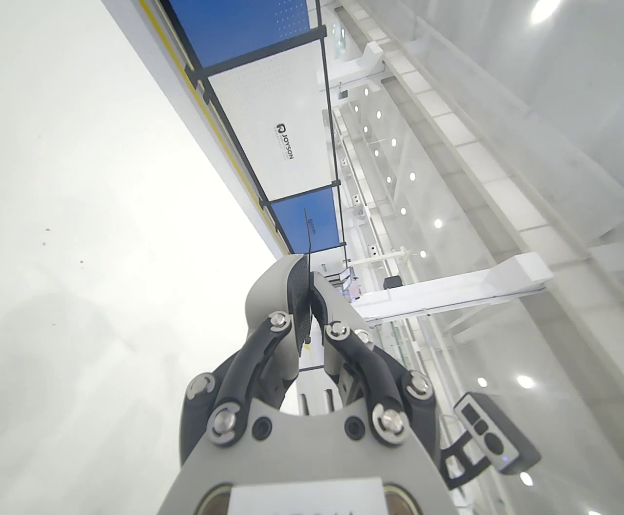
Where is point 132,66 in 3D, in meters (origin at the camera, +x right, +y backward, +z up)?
(-0.218, -0.264, 0.254)

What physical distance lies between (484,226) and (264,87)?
4003 millimetres

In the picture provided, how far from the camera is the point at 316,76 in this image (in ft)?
5.418

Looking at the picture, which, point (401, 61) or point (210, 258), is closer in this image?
point (210, 258)

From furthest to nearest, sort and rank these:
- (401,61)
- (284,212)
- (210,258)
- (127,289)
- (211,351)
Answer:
1. (401,61)
2. (284,212)
3. (210,258)
4. (211,351)
5. (127,289)

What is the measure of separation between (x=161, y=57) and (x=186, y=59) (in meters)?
0.338

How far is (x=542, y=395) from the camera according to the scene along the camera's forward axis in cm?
299.6

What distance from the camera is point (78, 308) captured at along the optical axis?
16.0 cm

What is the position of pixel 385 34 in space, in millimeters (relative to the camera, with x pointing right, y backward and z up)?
(1790, -5038, 5560)

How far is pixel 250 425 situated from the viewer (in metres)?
0.061

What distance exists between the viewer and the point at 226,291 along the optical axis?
388mm

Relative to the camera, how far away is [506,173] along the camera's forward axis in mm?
3456

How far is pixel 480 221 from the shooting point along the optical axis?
3.792 m

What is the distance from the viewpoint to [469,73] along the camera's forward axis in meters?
3.638

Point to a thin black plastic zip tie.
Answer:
(308, 232)

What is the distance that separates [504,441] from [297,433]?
0.265m

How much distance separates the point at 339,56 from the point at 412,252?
519.6 cm

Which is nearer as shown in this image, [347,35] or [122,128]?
[122,128]
